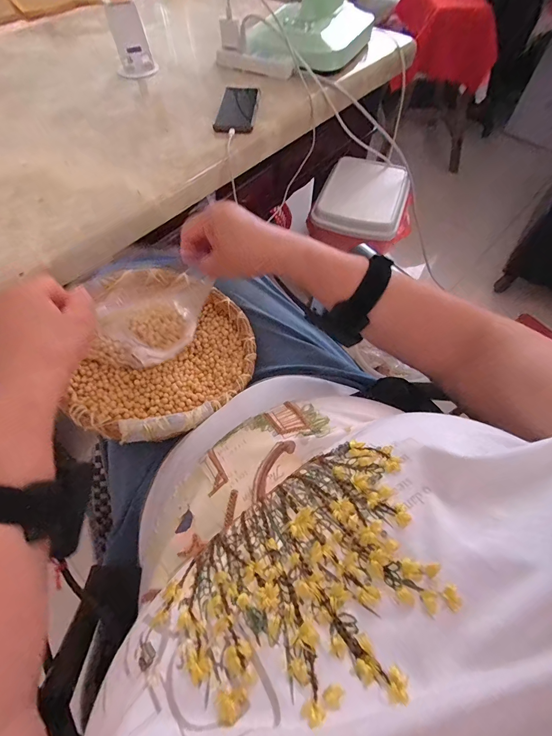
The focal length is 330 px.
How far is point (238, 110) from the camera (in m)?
0.674
